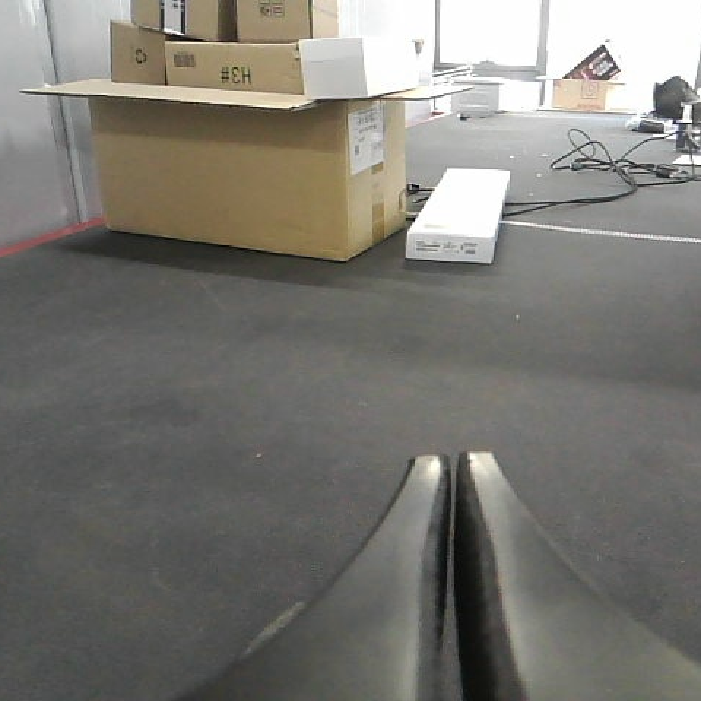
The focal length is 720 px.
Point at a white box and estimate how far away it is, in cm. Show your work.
Position in the image: (342, 66)
Opposite edges: (358, 36), (361, 97)
Apparent size = √((361 - 358)² + (97 - 36)²) = 61 px
Real size ≈ 7.7 cm
Depth = focal length · real size / apparent size = 720 · 7.7 / 61 = 90.9 cm
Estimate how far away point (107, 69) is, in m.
1.38
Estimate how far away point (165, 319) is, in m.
0.90
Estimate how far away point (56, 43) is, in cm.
125.7
